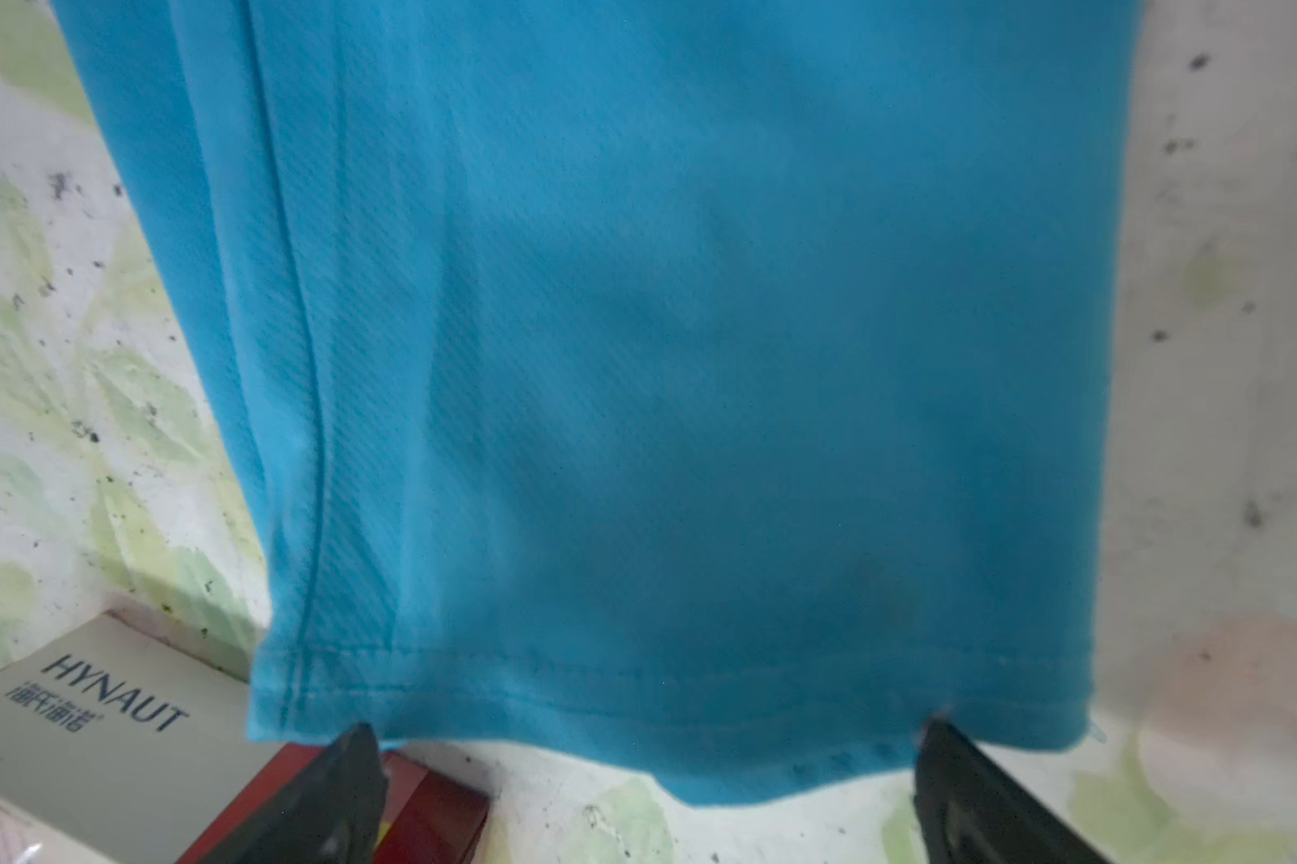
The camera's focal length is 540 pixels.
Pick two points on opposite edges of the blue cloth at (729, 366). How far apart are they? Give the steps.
True size ≈ 18.2 cm
Edges: (198, 366), (1106, 366)
Size in pixels = 1106 − 198 = 908 px
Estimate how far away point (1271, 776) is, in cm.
10.2
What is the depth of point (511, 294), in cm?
9.7
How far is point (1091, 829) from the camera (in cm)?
11.3
